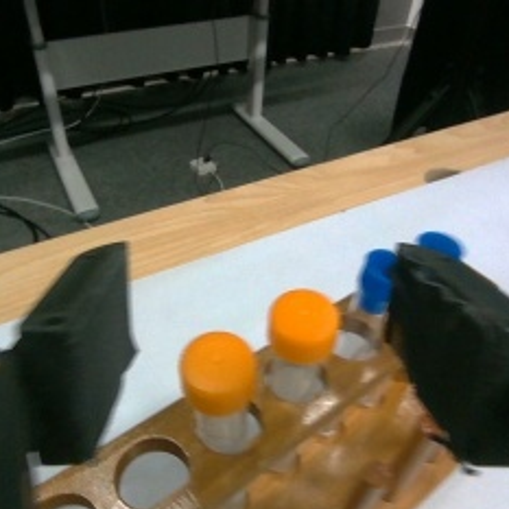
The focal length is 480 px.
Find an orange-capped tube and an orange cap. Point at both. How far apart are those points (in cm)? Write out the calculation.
Orange-capped tube: pixel (304, 322), depth ≈ 13.8 cm
Orange cap: pixel (217, 359), depth ≈ 12.8 cm
Difference across the image ≈ 2.7 cm
Depth difference = 13.8 − 12.8 = 1.0 cm
Distance = √(difference across the image² + depth difference²) = √(2.7² + 1.0²) = 2.9 cm
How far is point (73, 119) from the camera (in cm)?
181.0
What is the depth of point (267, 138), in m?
1.718
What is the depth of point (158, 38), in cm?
154.8
